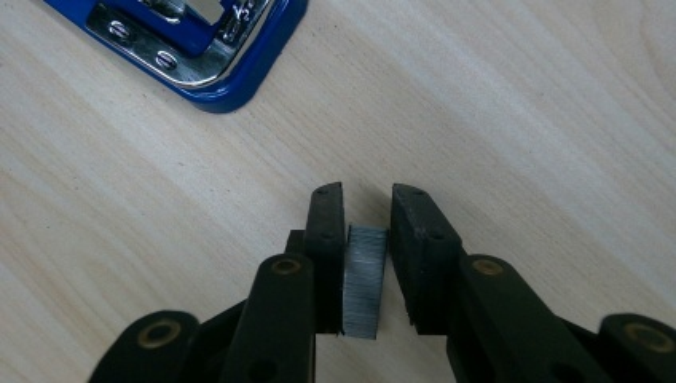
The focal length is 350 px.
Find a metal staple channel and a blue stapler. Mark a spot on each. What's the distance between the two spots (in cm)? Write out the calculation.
Metal staple channel: at (367, 240), depth ~ 9.3 cm
Blue stapler: at (204, 43), depth ~ 10.4 cm
Difference in the image plane ~ 7.5 cm
Depth difference = 10.4 - 9.3 = 1.1 cm
Distance = sqrt(difference in the image plane**2 + depth difference**2) = sqrt(7.5**2 + 1.1**2) = 7.6 cm
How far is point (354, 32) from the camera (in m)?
0.114
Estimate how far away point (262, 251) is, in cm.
11.9
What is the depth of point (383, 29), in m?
0.113
